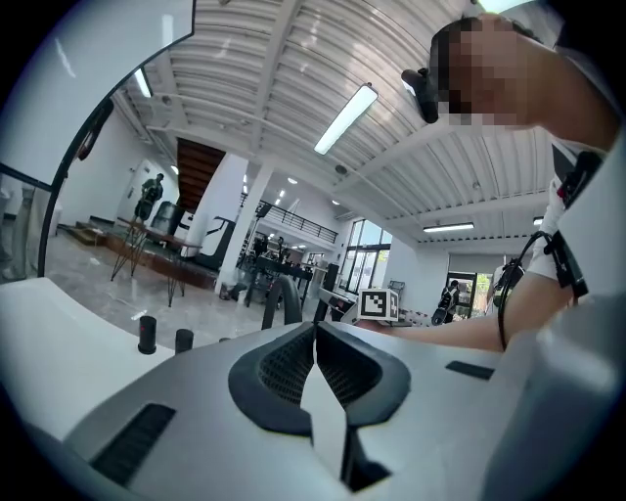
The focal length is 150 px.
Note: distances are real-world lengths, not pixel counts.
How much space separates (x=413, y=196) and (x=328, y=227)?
3015 millimetres

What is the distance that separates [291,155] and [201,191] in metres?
2.787

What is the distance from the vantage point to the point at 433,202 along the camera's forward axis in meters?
2.567

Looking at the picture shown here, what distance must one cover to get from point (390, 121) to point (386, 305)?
89.38 inches

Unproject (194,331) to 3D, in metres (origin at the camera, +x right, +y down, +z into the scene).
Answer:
(-1.155, 0.783, 1.088)

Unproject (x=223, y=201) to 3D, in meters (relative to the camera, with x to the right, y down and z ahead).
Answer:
(-2.271, -1.230, 3.275)

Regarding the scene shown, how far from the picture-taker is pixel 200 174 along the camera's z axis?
117.83 inches

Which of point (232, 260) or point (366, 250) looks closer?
point (232, 260)

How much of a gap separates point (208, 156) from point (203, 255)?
2.375 m

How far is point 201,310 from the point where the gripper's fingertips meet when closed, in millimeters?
2129

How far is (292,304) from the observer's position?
0.661ft

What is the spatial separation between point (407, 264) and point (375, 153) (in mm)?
4029

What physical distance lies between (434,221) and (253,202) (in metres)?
4.344

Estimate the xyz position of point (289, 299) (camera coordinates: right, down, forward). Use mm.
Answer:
(-37, 73, 207)

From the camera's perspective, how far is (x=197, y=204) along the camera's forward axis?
3631 millimetres

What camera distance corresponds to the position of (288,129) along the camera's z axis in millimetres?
2033

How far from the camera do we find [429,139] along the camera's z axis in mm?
1281

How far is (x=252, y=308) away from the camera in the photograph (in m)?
2.246

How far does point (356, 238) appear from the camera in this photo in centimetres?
539.4

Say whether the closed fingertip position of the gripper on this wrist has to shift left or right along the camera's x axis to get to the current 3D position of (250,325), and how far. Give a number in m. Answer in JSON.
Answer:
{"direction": "left", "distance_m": 0.819}

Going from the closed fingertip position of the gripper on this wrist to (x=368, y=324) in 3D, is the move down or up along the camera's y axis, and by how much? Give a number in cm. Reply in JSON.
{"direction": "down", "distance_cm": 10.7}

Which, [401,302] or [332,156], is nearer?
[332,156]

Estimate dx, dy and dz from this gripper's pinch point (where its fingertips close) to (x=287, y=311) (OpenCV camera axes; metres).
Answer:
(-0.046, 0.033, 0.086)

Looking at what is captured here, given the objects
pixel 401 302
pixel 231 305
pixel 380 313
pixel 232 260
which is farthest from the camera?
pixel 401 302

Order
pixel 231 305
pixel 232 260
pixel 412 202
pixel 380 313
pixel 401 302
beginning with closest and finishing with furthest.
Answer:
pixel 380 313 → pixel 231 305 → pixel 232 260 → pixel 412 202 → pixel 401 302

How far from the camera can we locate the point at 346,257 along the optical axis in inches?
209.96

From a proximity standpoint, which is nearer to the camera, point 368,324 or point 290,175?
point 368,324
